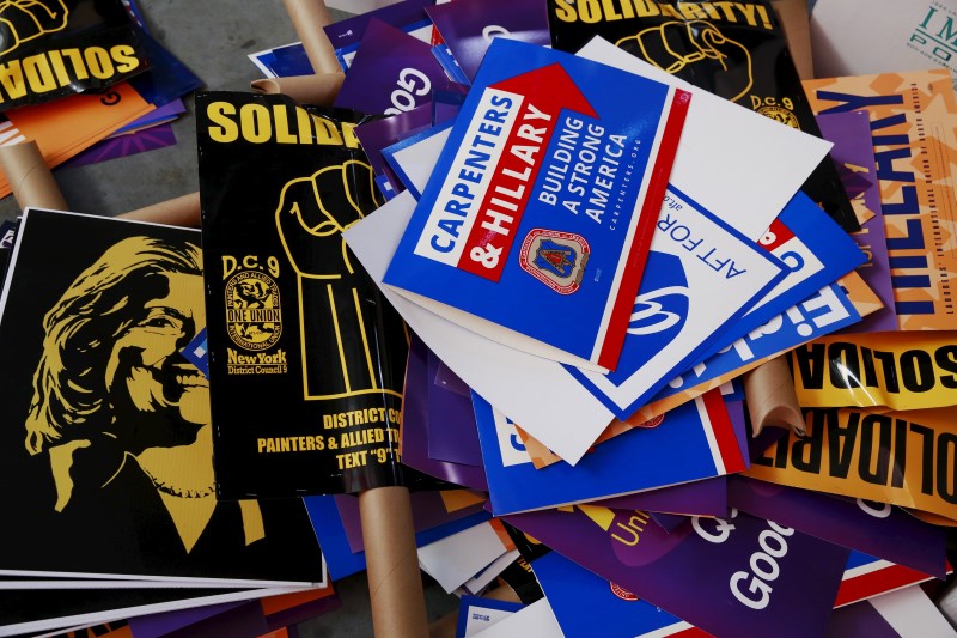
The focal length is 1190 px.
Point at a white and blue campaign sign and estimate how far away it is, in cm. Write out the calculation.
Pixel: (544, 204)
Edge pixels: (492, 338), (597, 65)
Apparent size = √((597 − 492)² + (338 − 65)²) = 292 px
Physical size ≈ 34.1 cm
Depth = focal length × physical size / apparent size = 1190 × 34.1 / 292 = 139.0 cm
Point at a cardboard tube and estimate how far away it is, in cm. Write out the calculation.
Pixel: (392, 564)
Edge pixels: (382, 487), (403, 637)
Apparent size = √((403 − 382)² + (637 − 487)²) = 151 px
Physical size ≈ 16.7 cm
Depth = focal length × physical size / apparent size = 1190 × 16.7 / 151 = 131.6 cm
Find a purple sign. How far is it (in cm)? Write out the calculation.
Pixel: (706, 566)
Edge pixels: (505, 518), (835, 595)
Apparent size = √((835 − 505)² + (595 − 518)²) = 339 px
Physical size ≈ 39.1 cm
Depth = focal length × physical size / apparent size = 1190 × 39.1 / 339 = 137.3 cm
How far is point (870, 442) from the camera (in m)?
1.399
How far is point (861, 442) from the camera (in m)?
1.400
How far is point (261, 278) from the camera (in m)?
1.374
